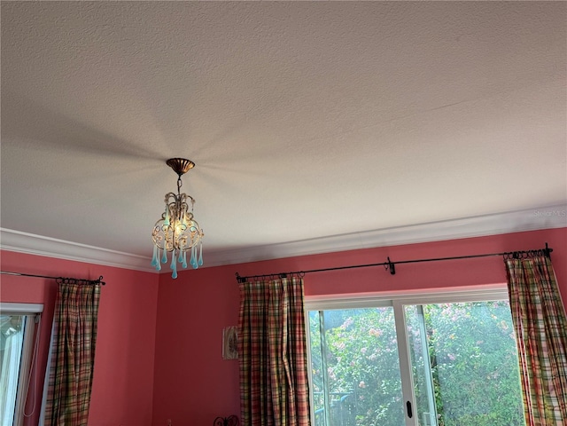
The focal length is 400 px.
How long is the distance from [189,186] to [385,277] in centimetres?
192

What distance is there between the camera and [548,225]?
2.84m

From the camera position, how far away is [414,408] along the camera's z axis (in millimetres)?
3088

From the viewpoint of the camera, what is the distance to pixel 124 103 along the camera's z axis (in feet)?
4.47

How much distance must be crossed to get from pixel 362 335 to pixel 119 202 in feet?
7.41

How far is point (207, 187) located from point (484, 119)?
4.53 feet

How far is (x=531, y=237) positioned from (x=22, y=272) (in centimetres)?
392

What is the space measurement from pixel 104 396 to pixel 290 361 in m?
1.80

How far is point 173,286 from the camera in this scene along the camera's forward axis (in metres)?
4.40

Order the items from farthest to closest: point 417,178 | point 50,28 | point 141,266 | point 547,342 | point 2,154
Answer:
point 141,266 > point 547,342 > point 417,178 > point 2,154 > point 50,28

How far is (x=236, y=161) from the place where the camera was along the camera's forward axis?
1.84m

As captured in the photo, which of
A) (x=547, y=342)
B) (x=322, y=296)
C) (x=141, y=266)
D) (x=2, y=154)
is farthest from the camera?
(x=141, y=266)

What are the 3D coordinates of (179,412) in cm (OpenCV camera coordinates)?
(-105, 201, 401)

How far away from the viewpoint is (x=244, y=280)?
3887 mm

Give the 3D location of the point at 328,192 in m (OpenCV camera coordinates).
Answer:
(0.26, -0.12, 2.33)

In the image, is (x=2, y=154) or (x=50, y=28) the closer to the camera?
(x=50, y=28)

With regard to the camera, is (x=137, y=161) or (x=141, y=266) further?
(x=141, y=266)

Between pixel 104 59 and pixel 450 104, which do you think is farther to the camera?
pixel 450 104

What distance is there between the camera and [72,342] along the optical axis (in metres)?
3.32

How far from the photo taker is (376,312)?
3412 millimetres

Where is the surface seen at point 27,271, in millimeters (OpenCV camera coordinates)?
(-2088, 472, 3238)

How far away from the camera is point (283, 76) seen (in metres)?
1.25

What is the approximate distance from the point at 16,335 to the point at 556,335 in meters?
3.99
